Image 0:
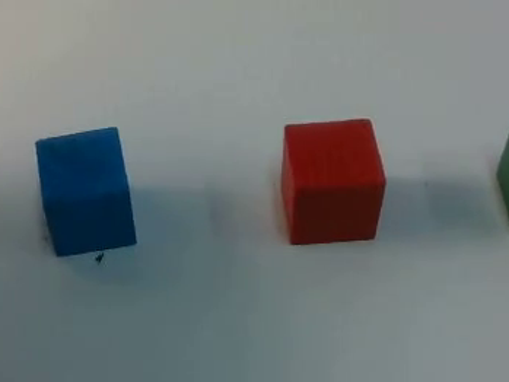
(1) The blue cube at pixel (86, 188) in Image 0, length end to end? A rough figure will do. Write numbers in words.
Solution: seven centimetres
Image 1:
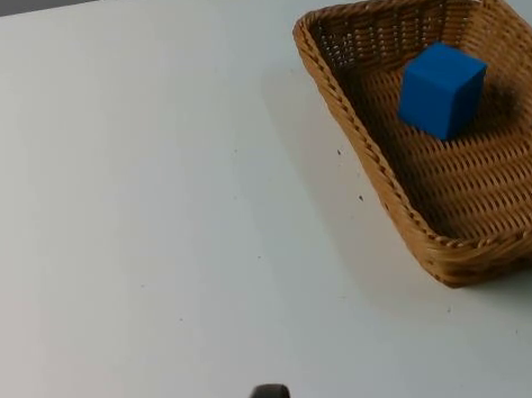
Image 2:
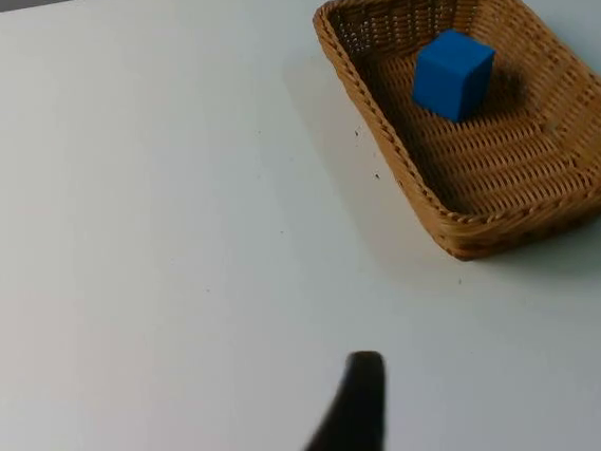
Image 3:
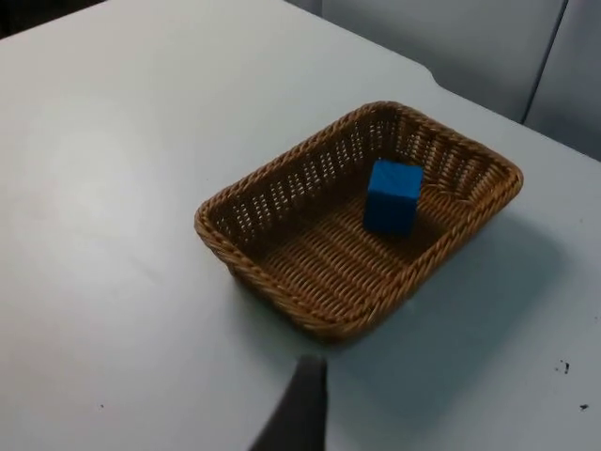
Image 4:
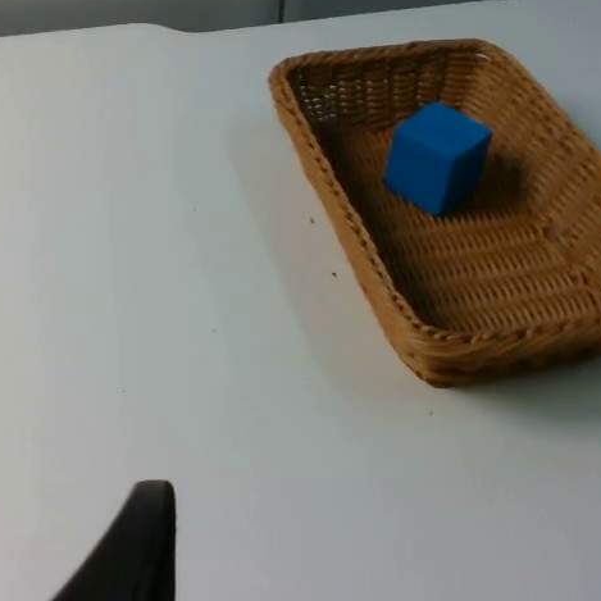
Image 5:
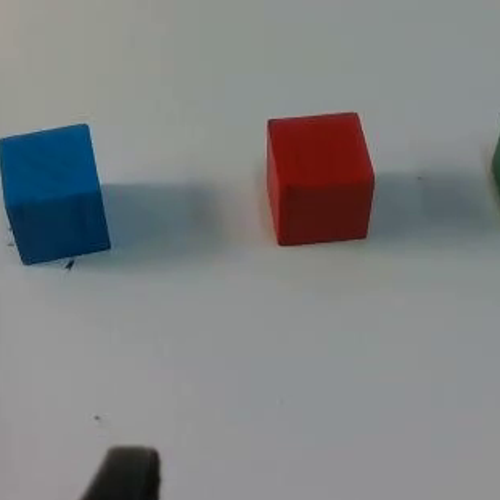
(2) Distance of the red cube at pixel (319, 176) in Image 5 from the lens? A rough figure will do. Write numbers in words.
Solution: forty-nine centimetres
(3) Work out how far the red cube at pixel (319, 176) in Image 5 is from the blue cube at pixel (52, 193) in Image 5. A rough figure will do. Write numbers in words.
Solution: thirteen centimetres
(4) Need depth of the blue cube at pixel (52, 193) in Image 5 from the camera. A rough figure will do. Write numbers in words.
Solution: forty-nine centimetres
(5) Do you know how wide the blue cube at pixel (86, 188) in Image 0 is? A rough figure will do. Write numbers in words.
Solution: five centimetres
